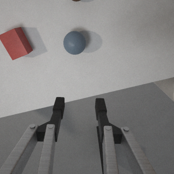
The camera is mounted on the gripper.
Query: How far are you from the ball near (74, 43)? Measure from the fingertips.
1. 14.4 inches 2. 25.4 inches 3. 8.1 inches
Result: 3. 8.1 inches
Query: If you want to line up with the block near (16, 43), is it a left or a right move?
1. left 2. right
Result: 1. left
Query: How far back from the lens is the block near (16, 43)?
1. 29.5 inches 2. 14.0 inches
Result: 2. 14.0 inches
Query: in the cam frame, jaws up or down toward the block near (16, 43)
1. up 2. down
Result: 1. up
